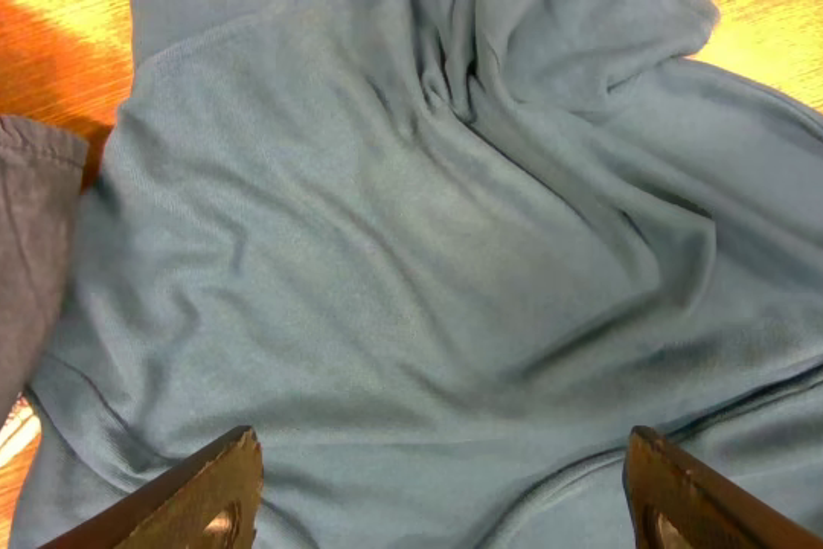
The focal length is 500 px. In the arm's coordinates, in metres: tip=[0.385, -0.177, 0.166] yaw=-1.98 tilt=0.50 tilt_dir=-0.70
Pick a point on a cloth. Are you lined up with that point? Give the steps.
Cloth: pixel (22, 157)
Where the gripper would land: (393, 343)
Offset right in the image ≈ -0.152 m
Offset up in the image ≈ 0.080 m
Image right, in the arm's axes = (cos(yaw), sin(yaw)) = (cos(-1.98), sin(-1.98)) = (-0.398, -0.917)
Image up, in the arm's axes = (-sin(yaw), cos(yaw)) = (0.917, -0.398)
Move = offset right * image right + offset up * image up = -0.152 * (-0.398, -0.917) + 0.080 * (0.917, -0.398) = (0.134, 0.108) m
New position = tip + move = (0.385, -0.177) + (0.134, 0.108) = (0.519, -0.069) m
Distance to move = sqrt(0.134^2 + 0.108^2) = 0.172 m
Lined up (within 0.02 m)? 0.172 >= 0.02, so no
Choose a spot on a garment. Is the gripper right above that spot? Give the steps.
Garment: pixel (474, 238)
Where the gripper would land: (393, 343)
Offset right in the image ≈ 0.044 m
Offset up in the image ≈ 0.058 m
Image right, in the arm's axes = (cos(yaw), sin(yaw)) = (cos(-1.98), sin(-1.98)) = (-0.398, -0.917)
Image up, in the arm's axes = (-sin(yaw), cos(yaw)) = (0.917, -0.398)
Move = offset right * image right + offset up * image up = 0.044 * (-0.398, -0.917) + 0.058 * (0.917, -0.398) = (0.036, -0.063) m
New position = tip + move = (0.385, -0.177) + (0.036, -0.063) = (0.421, -0.240) m
Distance to move = sqrt(0.036^2 + (-0.063)^2) = 0.073 m
Lined up (within 0.02 m)? 0.073 >= 0.02, so no
